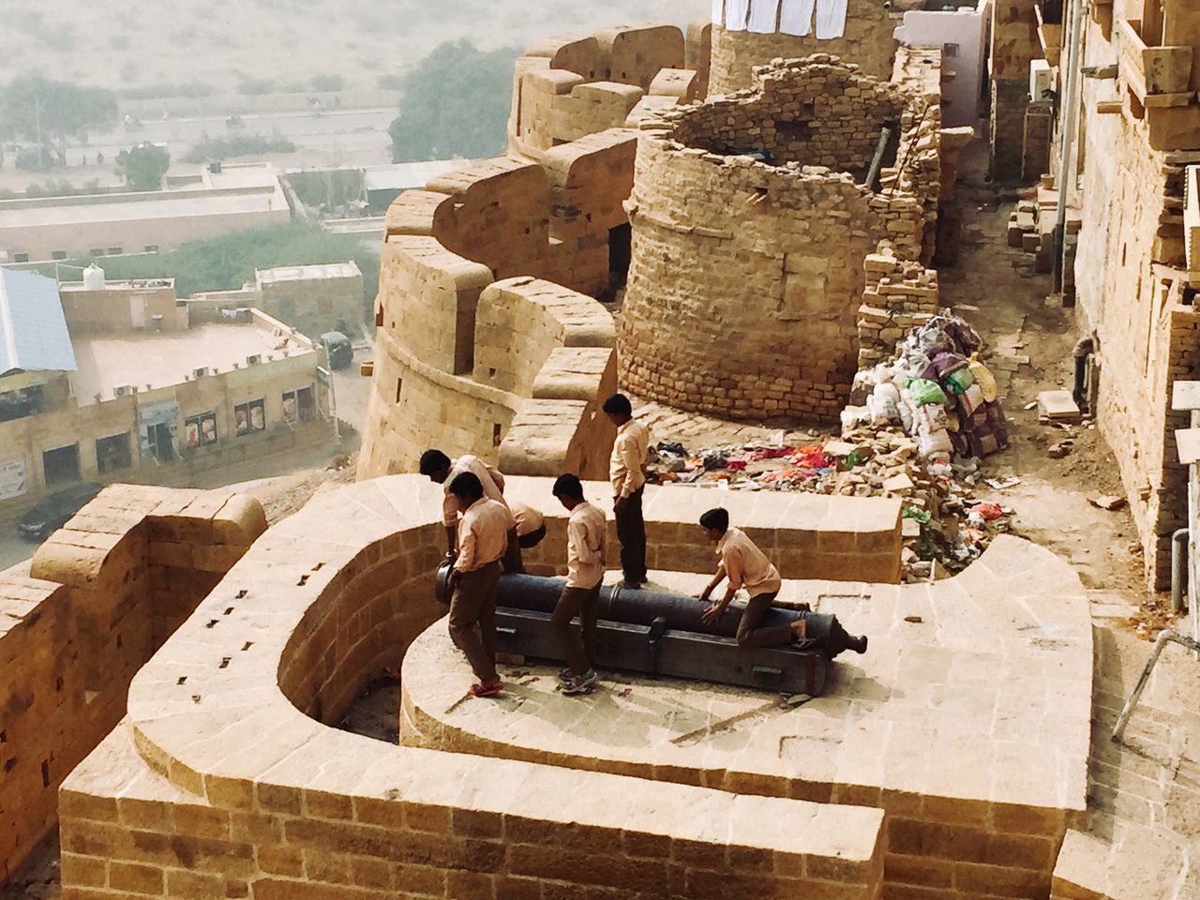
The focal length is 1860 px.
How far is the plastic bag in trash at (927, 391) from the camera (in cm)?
1546.1
